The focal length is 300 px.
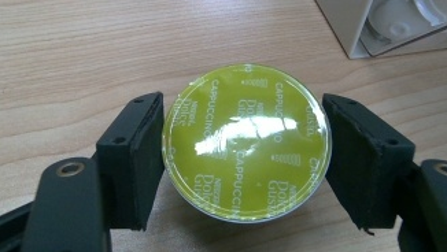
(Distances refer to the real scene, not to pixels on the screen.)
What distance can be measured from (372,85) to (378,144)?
0.097m

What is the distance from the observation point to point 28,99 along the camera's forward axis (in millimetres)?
140

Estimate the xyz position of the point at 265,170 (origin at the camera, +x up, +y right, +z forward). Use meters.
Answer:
(-0.012, 0.012, 0.083)

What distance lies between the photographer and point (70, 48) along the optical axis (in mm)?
157

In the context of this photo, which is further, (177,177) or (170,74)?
(170,74)

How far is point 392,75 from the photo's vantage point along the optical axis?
0.161 meters

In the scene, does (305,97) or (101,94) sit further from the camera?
(101,94)

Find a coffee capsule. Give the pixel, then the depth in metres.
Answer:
(246, 141), 0.085 metres

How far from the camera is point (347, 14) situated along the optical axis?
0.519 feet

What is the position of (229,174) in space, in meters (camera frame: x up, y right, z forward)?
(-0.013, 0.002, 0.083)

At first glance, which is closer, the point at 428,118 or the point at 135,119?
the point at 135,119

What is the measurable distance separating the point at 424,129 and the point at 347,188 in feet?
0.287

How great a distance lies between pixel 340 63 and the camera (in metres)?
0.163

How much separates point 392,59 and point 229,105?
0.127 m

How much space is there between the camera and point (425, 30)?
0.436 feet

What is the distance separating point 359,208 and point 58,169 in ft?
0.253

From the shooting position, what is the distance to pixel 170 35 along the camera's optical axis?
0.166 m

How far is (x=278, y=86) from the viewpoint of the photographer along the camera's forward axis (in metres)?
0.090
